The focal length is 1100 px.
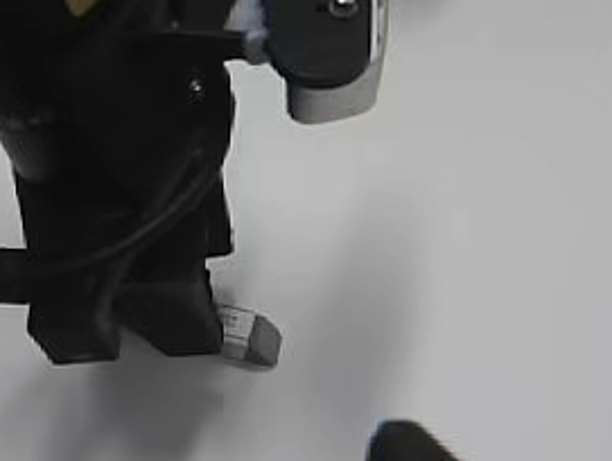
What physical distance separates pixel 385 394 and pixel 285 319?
0.044 m

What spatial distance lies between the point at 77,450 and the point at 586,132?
257 mm

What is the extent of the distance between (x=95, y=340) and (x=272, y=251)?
137 millimetres

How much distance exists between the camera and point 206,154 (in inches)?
11.66

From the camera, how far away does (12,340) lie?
0.374 metres

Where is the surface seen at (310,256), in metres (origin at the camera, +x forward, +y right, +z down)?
(0.421, 0.002, 0.010)

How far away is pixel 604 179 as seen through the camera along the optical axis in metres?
0.472

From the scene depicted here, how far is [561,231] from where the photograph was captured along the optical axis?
45.0cm

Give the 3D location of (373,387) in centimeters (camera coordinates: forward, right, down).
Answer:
(39.1, 2.3, 5.5)

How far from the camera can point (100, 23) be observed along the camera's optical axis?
25.0 cm

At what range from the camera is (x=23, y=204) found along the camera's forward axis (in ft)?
0.965

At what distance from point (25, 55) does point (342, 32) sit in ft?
0.237

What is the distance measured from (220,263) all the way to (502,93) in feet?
0.511

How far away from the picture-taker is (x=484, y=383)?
1.314ft

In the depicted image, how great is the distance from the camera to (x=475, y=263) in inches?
17.05

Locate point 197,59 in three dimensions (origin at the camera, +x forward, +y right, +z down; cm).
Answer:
(28.0, -2.7, -4.3)

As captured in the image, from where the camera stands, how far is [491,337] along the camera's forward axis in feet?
1.356

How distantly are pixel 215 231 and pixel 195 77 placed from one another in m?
0.074

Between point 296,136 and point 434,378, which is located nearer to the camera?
point 434,378
